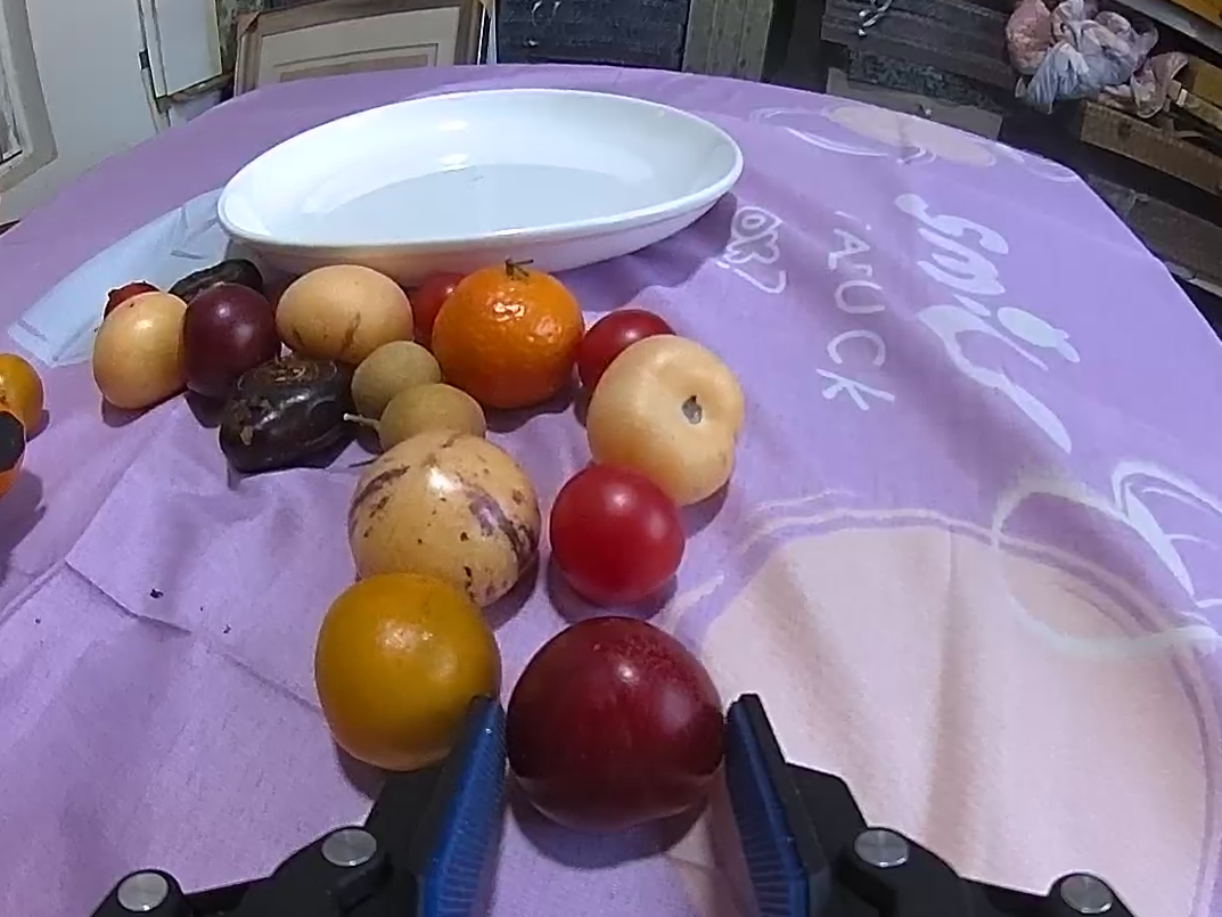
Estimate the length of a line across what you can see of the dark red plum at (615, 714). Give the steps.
Real size: about 3.7 cm
Opposite edges: (615, 616), (615, 827)
Size in the image = 827 - 616 = 211 px
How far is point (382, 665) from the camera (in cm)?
12.0
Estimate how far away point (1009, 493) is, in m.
0.20
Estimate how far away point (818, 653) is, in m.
0.16
